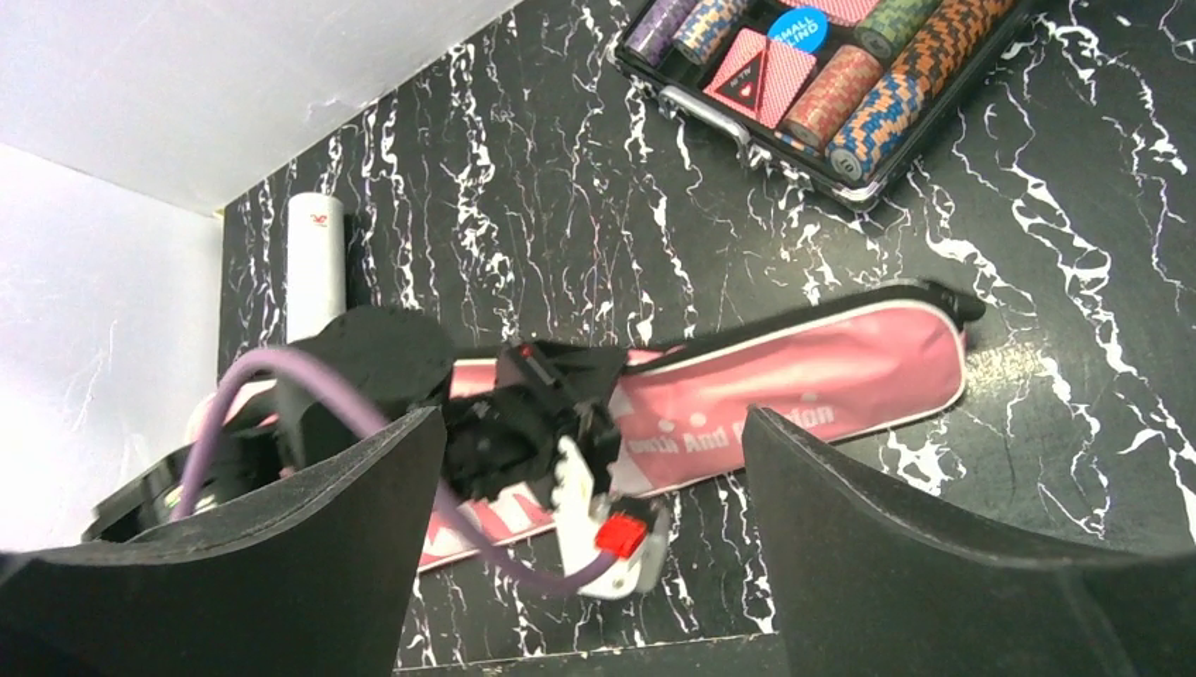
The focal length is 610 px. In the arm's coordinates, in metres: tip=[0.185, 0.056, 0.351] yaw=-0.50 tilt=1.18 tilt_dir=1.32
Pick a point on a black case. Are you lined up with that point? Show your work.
Black case: pixel (790, 162)
Spot straight below the gripper: (843, 475)
Gap right in the image ≈ -0.012 m
Gap up in the image ≈ 0.232 m
Image right, in the arm's axes = (cos(yaw), sin(yaw)) = (cos(-0.50), sin(-0.50)) = (0.878, -0.479)
Image up, in the arm's axes = (-sin(yaw), cos(yaw)) = (0.479, 0.878)
Move = gap right · image right + gap up · image up = -0.012 · (0.878, -0.479) + 0.232 · (0.479, 0.878) = (0.101, 0.209) m
Target = tip + move = (0.185, 0.056) + (0.101, 0.209) = (0.286, 0.265) m
Length of the move = √(0.101² + 0.209²) = 0.232 m
Lined up (within 0.02 m)? 0.232 ≥ 0.02, so no
